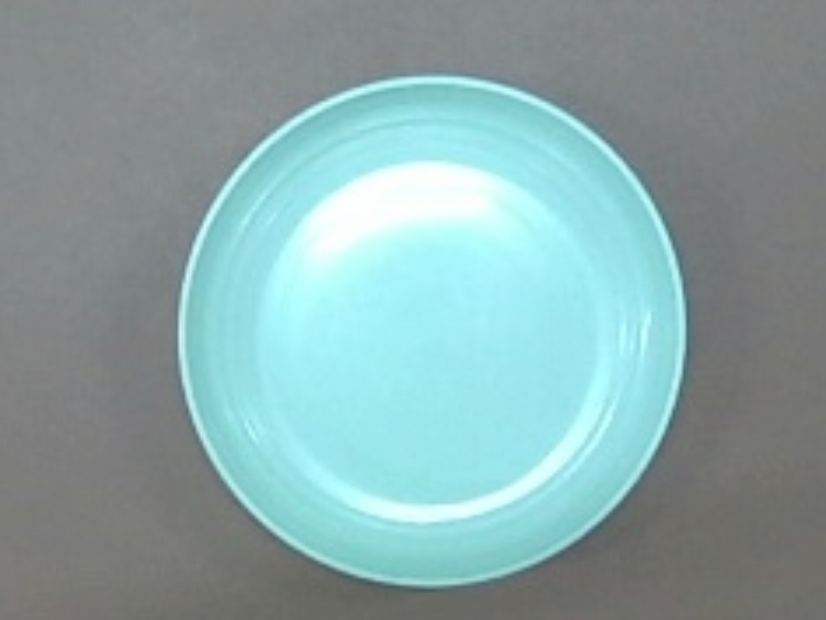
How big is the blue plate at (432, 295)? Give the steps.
Physical span ≈ 19.6 cm
Edges: (432, 78), (432, 583)
Apparent span = 583 - 78 = 505 px
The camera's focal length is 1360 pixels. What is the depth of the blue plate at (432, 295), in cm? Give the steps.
Distance from the camera = focal length × physical span / apparent span = 1360 × 19.6 / 505 = 52.8 cm
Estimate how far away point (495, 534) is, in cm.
54.8
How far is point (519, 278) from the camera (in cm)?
54.1
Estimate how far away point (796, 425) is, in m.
0.554
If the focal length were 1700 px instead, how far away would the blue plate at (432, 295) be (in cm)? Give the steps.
Distance from the camera = focal length × physical span / apparent span = 1700 × 19.6 / 505 = 66.0 cm
